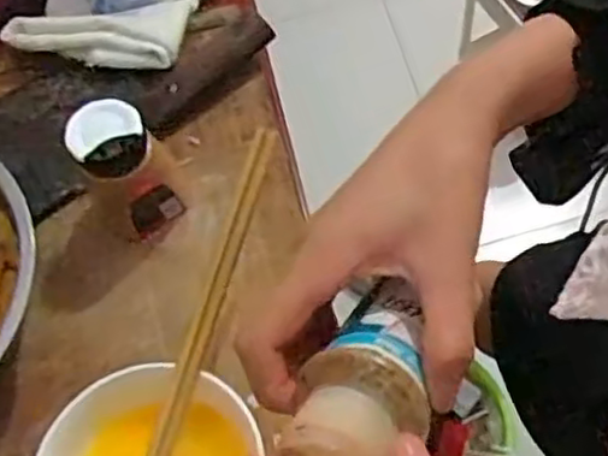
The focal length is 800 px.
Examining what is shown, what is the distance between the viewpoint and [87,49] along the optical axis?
2.067 feet

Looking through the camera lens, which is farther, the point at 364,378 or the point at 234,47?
the point at 234,47

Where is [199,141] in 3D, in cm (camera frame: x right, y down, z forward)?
(-7.9, -6.7, 62.5)

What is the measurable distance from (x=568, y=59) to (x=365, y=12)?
159.1cm

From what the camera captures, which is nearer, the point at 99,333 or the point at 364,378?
the point at 364,378

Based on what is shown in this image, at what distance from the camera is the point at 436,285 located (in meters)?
0.292

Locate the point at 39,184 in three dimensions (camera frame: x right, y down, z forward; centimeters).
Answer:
(-18.9, -3.2, 60.1)

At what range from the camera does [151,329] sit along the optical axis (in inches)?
22.22

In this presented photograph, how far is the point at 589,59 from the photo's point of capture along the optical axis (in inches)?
12.80

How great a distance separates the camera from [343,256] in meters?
0.298

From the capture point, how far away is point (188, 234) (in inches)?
23.17

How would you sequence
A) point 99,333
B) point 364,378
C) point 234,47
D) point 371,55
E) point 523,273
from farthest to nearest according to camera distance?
point 371,55 > point 523,273 > point 234,47 > point 99,333 > point 364,378

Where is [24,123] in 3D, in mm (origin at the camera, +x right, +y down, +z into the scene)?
(-209, -80, 627)

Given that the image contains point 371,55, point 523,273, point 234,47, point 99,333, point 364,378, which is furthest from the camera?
point 371,55

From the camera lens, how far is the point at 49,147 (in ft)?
2.001

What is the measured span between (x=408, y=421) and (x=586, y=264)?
304mm

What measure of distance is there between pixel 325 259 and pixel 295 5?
156.2cm

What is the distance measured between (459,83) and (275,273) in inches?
11.74

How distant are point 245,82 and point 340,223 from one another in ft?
1.181

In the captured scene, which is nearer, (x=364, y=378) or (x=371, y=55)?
(x=364, y=378)

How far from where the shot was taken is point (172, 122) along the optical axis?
63.0 centimetres

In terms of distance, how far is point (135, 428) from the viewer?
1.695 feet

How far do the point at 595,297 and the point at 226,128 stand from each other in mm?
303
